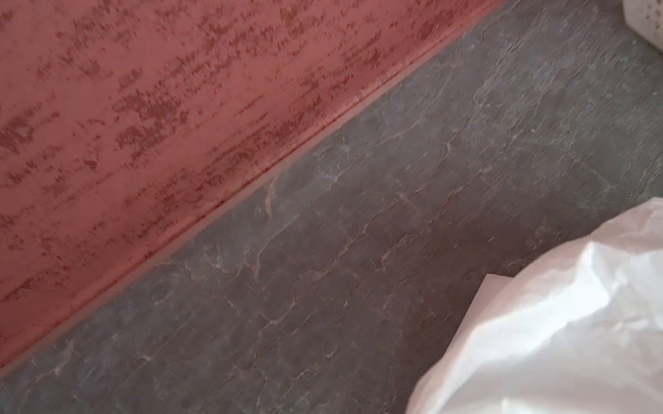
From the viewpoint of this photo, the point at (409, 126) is 42.1 centimetres away.
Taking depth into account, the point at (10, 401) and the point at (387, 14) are 56.6 centimetres apart.
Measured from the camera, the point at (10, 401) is 48.5 centimetres away.
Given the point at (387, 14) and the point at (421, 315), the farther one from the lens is the point at (387, 14).
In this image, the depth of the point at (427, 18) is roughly 45.1 centimetres.
